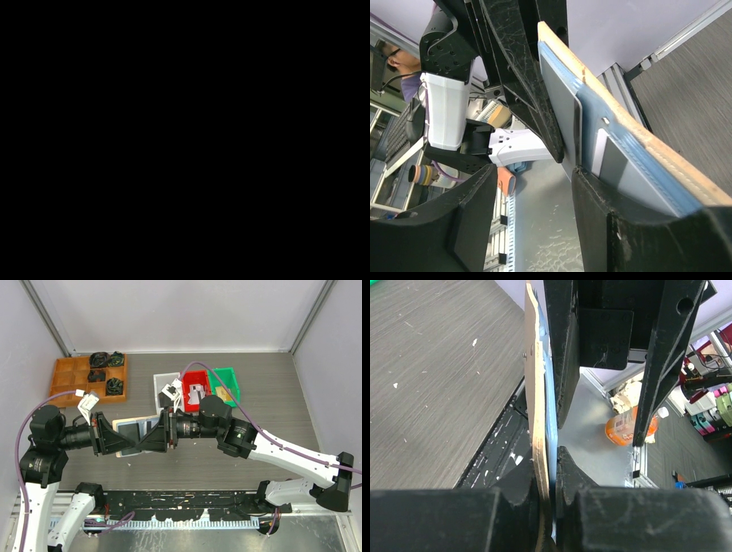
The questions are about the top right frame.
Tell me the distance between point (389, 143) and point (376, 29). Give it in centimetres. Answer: They're about 40.0cm apart.
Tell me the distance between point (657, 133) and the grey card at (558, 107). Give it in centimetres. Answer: They're about 43.2cm apart.
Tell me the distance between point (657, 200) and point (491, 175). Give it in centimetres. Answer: They're about 8.0cm apart.
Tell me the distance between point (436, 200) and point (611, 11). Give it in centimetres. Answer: They're about 62.5cm apart.
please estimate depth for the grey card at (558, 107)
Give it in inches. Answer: Maybe 5.7in.
